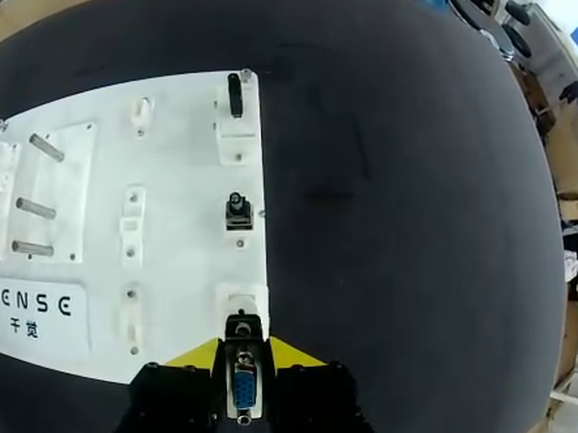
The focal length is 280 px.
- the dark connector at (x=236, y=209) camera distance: 16.4 centimeters
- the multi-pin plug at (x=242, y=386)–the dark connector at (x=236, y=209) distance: 10.2 centimeters
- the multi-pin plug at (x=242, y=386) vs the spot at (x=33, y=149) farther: the spot at (x=33, y=149)
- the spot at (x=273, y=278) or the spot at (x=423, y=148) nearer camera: the spot at (x=273, y=278)
